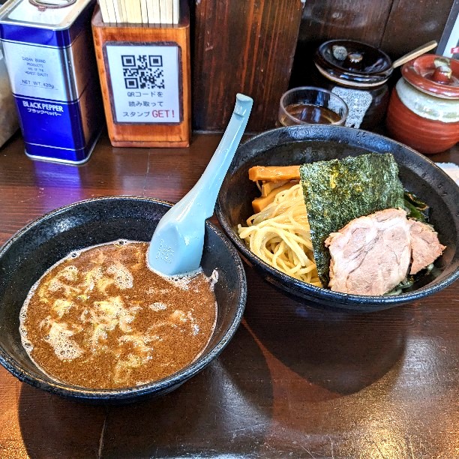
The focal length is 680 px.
The breadth of the white paper card at pixel x=144, y=83 is about 3.3 inches.
Side to side, the width of the sliced chashu pork at pixel x=370, y=253 is about 2.5 inches.
The distance from the camera to the condiment container at pixel x=426, y=104 is 28.0 inches.
For the black ceramic jar at pixel x=355, y=79 versus the sliced chashu pork at pixel x=370, y=253, the deeper object is the black ceramic jar.
